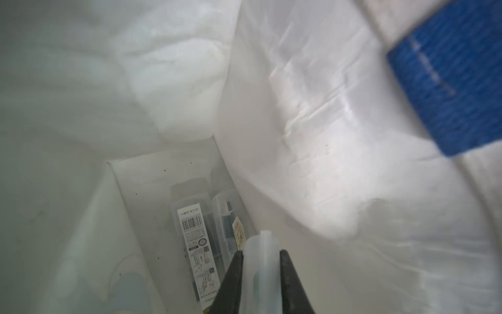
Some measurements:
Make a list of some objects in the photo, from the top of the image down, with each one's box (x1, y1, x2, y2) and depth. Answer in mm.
- clear plastic package: [212, 189, 257, 271]; 204 mm
- clear plastic package: [172, 193, 224, 313]; 201 mm

